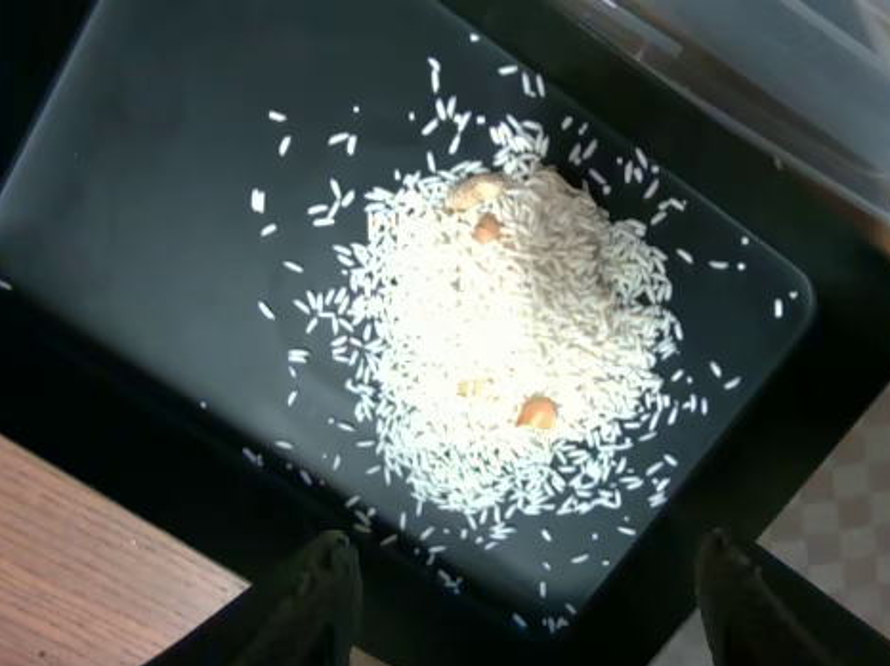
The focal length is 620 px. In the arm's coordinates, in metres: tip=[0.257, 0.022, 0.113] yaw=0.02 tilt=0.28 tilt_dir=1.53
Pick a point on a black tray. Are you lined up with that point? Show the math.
Black tray: at (239, 514)
Going straight down, the gripper lands at: (513, 385)
Error right in the image ≈ -0.092 m
Error up in the image ≈ -0.043 m
Image right, in the arm's axes = (cos(yaw), sin(yaw)) = (cos(0.02), sin(0.02)) = (1.000, 0.020)
Image up, in the arm's axes = (-sin(yaw), cos(yaw)) = (-0.020, 1.000)
Move = error right * image right + error up * image up = -0.092 * (1.000, 0.020) + (-0.043) * (-0.020, 1.000) = (-0.091, -0.045) m
Target = tip + move = (0.257, 0.022) + (-0.091, -0.045) = (0.166, -0.023) m
Distance to move = sqrt((-0.091)^2 + (-0.045)^2) = 0.102 m
Lined up (within 0.02 m)? 0.102 >= 0.02, so no
